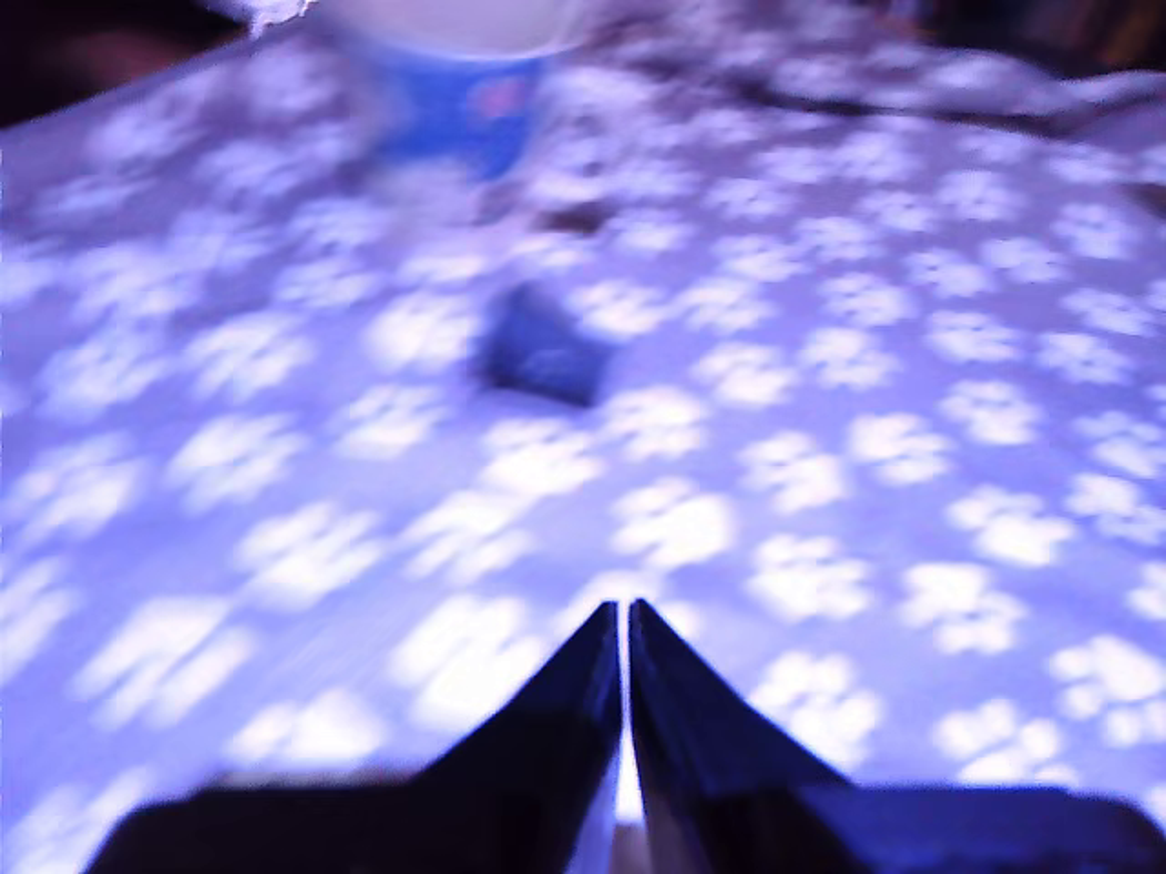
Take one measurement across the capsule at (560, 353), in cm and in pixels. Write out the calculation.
Physical span ≈ 3.9 cm
Edges: (491, 323), (604, 373)
Span in pixels = √((604 − 491)² + (373 − 323)²) = 124 px
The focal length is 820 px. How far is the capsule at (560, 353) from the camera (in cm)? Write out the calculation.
Distance from the camera = focal length × physical span / span in pixels = 820 × 3.9 / 124 = 25.8 cm
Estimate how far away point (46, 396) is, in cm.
24.8
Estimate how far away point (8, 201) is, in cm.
29.0
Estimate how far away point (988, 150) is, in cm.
40.4
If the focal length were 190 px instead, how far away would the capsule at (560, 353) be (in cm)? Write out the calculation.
Distance from the camera = focal length × physical span / span in pixels = 190 × 3.9 / 124 = 6.0 cm
